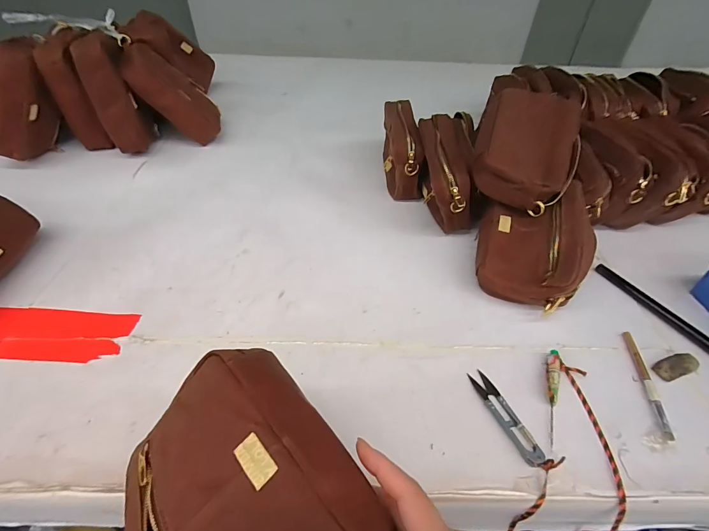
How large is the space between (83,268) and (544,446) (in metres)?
0.594

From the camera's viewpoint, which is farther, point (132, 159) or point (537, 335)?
point (132, 159)

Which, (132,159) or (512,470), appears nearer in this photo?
(512,470)

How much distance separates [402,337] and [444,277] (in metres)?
0.126

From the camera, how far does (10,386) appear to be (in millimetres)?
381

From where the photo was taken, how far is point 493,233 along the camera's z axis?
0.503 metres

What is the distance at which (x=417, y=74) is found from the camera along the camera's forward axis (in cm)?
102.8

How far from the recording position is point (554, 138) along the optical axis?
52.2cm

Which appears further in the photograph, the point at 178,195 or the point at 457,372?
the point at 178,195

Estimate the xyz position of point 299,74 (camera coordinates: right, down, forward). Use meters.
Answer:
(-0.160, -0.562, 1.074)

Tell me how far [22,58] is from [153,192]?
30.4 centimetres

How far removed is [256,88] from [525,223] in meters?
0.886

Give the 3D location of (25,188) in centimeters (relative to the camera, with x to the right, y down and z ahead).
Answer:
(-53.4, -12.5, 59.1)

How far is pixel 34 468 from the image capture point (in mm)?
322

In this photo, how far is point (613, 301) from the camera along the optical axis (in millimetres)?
483

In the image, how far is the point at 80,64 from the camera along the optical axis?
625mm

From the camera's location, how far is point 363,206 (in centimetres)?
63.1

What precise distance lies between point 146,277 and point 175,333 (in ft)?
0.363

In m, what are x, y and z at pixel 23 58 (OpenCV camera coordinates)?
(-0.564, -0.354, 0.622)

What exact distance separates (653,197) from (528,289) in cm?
30.8

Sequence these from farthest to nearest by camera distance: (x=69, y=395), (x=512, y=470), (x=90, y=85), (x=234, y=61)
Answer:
(x=234, y=61), (x=90, y=85), (x=69, y=395), (x=512, y=470)

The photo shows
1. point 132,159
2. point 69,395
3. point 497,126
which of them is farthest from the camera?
point 132,159

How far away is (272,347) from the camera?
16.37 inches
